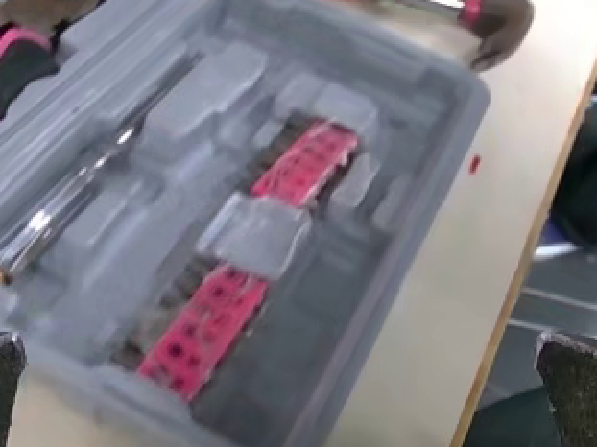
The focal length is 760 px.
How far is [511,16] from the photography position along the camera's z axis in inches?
14.69

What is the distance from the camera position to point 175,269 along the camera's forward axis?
224mm

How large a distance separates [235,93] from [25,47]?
7.5 centimetres

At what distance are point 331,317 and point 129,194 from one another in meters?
0.075

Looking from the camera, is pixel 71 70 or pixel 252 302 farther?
pixel 71 70

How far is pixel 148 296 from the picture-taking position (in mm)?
215

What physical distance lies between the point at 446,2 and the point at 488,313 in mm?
175

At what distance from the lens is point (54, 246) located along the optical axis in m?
0.216

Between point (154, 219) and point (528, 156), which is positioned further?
point (528, 156)

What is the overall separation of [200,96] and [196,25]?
0.042 meters

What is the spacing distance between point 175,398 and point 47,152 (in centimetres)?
9.4

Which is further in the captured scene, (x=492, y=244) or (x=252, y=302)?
(x=492, y=244)

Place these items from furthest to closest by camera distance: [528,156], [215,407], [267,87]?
[528,156] → [267,87] → [215,407]

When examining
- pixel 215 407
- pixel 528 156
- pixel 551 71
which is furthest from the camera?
pixel 551 71

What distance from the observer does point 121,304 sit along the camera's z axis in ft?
0.692

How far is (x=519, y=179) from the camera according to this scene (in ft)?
1.052

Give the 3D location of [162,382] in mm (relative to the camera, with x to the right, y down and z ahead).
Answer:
(-35, 41, 189)

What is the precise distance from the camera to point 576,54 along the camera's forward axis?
1.301 ft

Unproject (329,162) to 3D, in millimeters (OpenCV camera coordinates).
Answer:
(10, -21, 262)

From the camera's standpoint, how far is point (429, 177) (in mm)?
273

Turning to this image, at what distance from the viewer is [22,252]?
0.689 ft

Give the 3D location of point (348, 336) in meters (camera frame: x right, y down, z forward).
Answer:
(0.014, 0.032, 0.216)

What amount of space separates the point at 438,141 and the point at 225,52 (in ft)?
0.286
